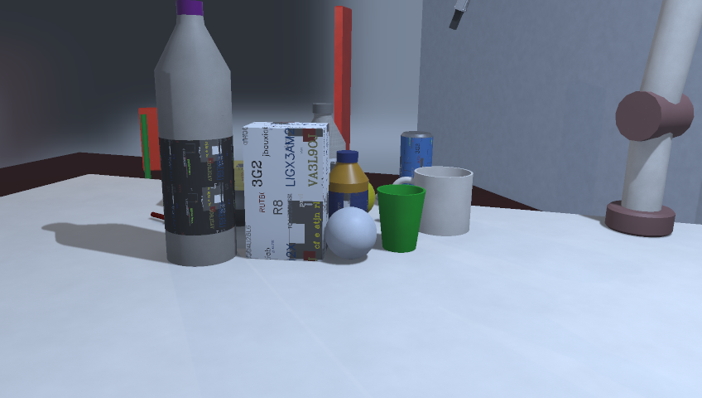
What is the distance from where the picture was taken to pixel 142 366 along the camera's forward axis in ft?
1.505

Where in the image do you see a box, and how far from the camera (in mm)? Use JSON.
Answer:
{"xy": [286, 190], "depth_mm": 684}

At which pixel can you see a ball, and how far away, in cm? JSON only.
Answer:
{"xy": [350, 233], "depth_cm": 67.7}

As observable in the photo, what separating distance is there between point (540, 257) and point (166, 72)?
518mm

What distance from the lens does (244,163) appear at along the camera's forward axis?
68.0cm

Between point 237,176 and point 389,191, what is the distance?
0.285 metres

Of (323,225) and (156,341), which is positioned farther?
(323,225)

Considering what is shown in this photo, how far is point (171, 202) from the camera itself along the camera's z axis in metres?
0.666

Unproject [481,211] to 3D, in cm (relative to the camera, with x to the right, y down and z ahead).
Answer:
(22.3, 2.2, 95.0)

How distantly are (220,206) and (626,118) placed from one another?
1.960 ft

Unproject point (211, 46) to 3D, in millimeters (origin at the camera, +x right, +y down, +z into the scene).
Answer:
(-162, -177, 647)

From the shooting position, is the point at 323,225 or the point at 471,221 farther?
the point at 471,221

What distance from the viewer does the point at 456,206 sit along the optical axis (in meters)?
0.806

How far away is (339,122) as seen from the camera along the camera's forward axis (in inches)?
89.23

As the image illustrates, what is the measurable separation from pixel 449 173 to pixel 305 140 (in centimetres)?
29.6

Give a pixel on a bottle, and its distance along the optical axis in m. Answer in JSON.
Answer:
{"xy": [195, 143], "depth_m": 0.644}

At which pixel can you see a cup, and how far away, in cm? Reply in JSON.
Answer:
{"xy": [400, 215], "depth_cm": 72.2}

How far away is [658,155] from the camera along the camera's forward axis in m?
0.810

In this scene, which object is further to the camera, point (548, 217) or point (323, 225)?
point (548, 217)

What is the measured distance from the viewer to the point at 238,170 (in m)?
0.915

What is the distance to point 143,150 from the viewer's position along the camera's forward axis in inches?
106.49
